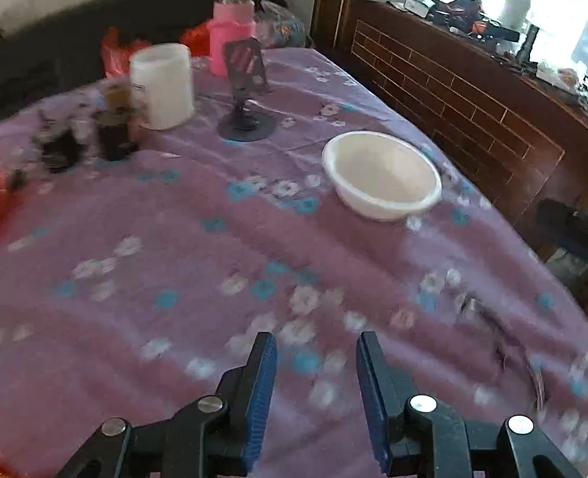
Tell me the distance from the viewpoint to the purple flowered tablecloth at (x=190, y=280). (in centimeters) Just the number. 27.9
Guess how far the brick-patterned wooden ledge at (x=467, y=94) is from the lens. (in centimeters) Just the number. 82.6
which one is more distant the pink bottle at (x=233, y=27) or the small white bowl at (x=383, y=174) pink bottle
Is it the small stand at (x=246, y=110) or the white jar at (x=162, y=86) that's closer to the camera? white jar
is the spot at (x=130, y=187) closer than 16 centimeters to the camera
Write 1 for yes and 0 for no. 0
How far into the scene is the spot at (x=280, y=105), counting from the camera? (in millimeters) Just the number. 479
